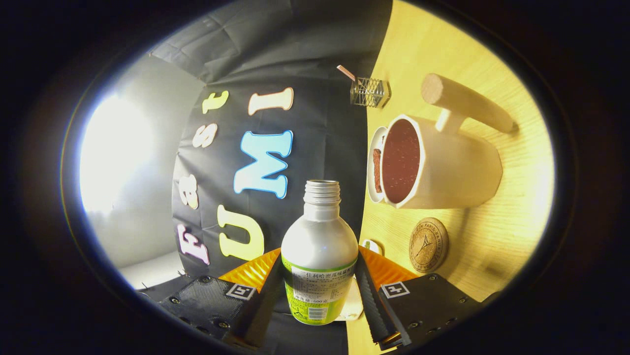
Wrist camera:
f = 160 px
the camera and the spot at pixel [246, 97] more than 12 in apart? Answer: Yep
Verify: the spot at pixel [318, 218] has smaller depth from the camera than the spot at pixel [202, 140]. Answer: Yep
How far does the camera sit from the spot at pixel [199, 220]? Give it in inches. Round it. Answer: Approx. 28 in
